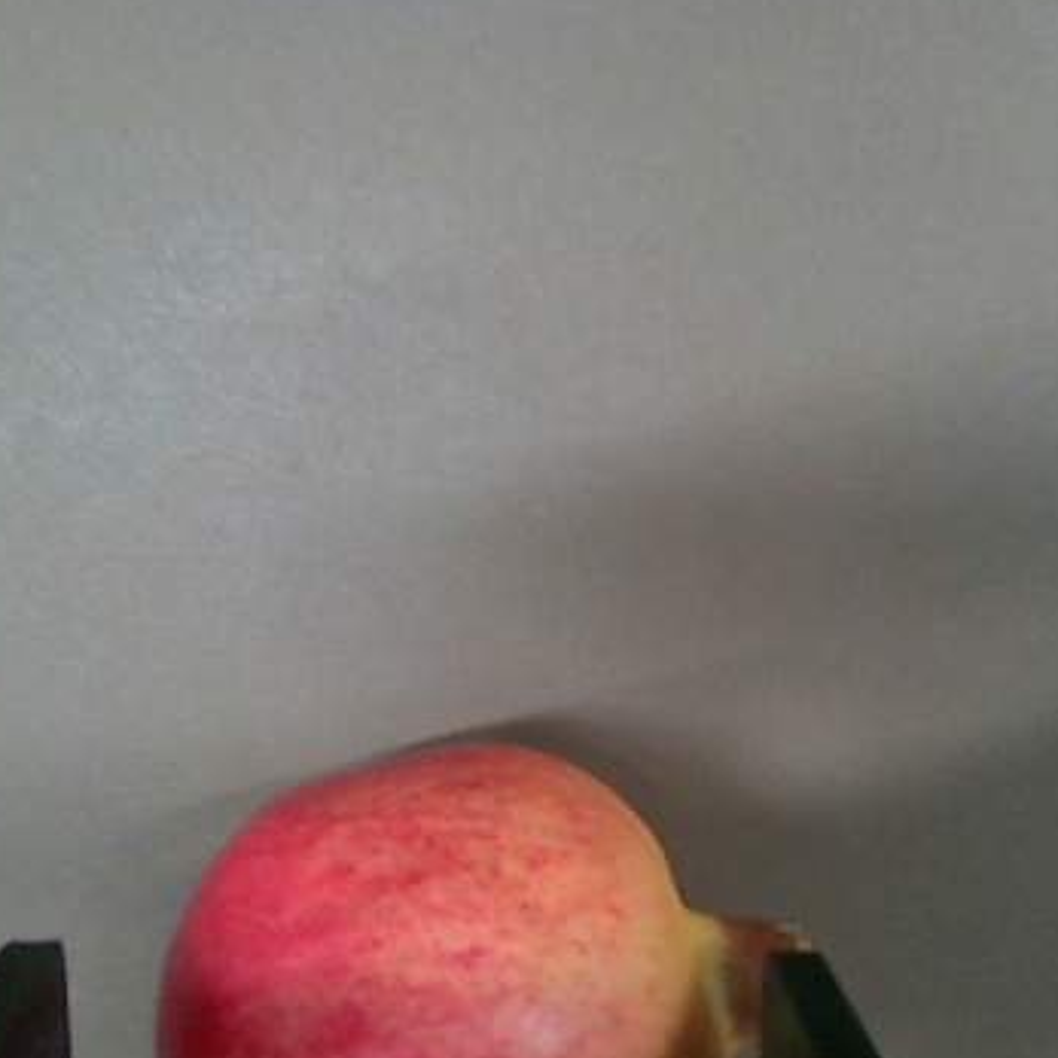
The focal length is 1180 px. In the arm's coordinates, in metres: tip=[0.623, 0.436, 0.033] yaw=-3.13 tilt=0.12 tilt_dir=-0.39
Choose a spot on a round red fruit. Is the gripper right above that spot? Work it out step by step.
Round red fruit: at (434, 1001)
Going straight down, the gripper lands at: (423, 977)
Error right in the image ≈ 0.007 m
Error up in the image ≈ 0.011 m, ignoring height (the point only appears below the landing spot because of the viewpoint)
Image right, in the arm's axes = (cos(yaw), sin(yaw)) = (cos(-3.13), sin(-3.13)) = (-1.000, -0.012)
Image up, in the arm's axes = (-sin(yaw), cos(yaw)) = (0.012, -1.000)
Move = error right · image right + error up · image up = 0.007 · (-1.000, -0.012) + 0.011 · (0.012, -1.000) = (-0.007, -0.011) m
Target = tip + move = (0.623, 0.436) + (-0.007, -0.011) = (0.616, 0.425) m
Length of the move = √((-0.007)² + (-0.011)²) = 0.013 m
Lined up (within 0.02 m)? 0.013 < 0.02, so yes
